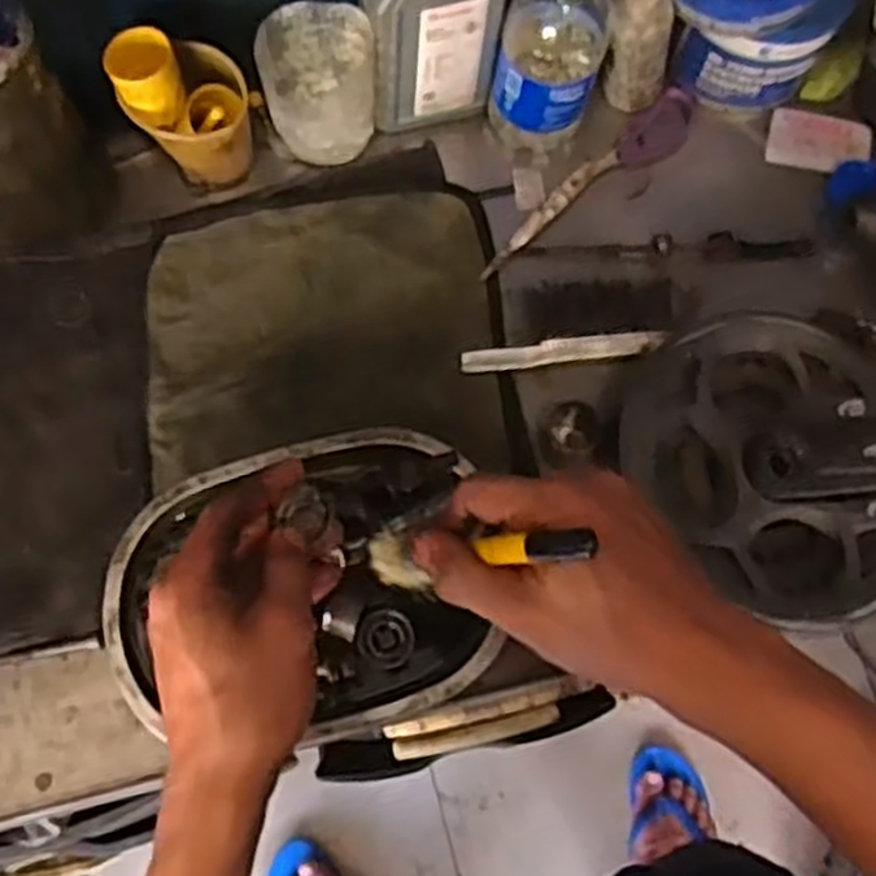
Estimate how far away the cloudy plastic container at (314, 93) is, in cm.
63.3
